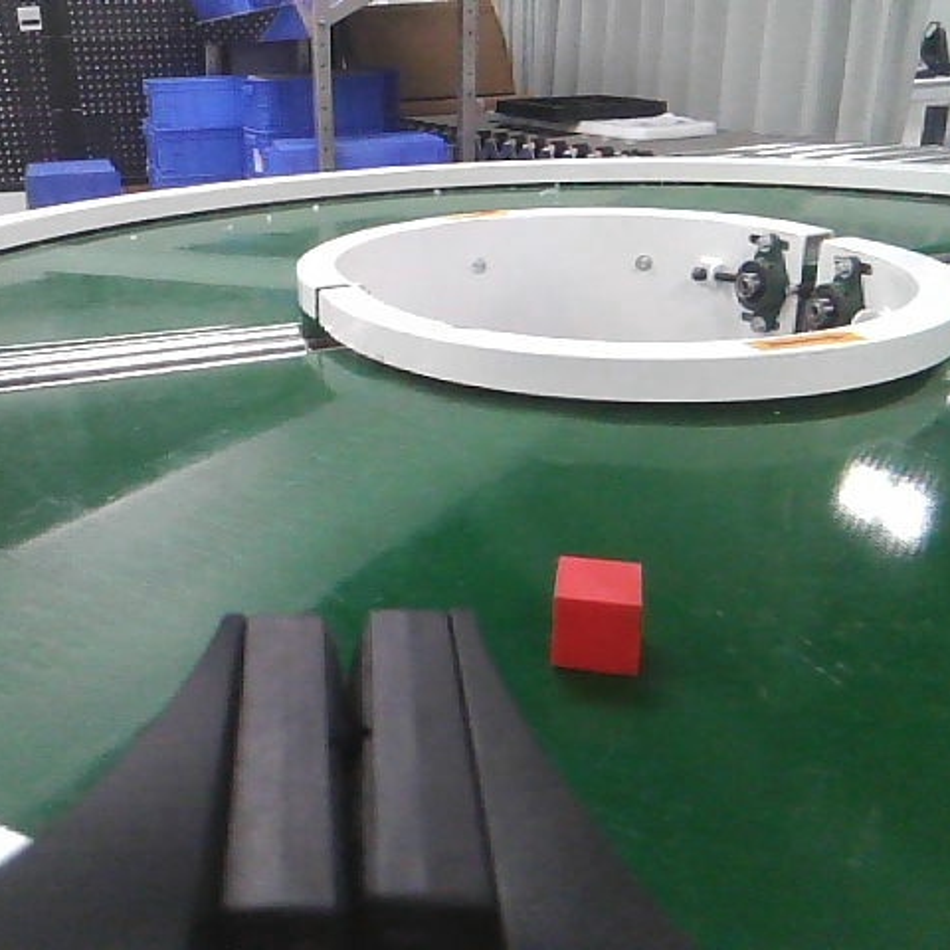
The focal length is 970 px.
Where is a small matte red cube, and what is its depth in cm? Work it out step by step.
Location: (598, 592)
Endpoints: (594, 670), (602, 560)
Size in pixels = sqrt((602 - 594)^2 + (670 - 560)^2) = 110 px
Actual size: about 4.7 cm
Depth = focal length * actual size / size in pixels = 970 * 4.7 / 110 = 41.4 cm
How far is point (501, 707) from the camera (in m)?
0.100
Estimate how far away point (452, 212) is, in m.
1.532
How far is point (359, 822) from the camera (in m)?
0.085
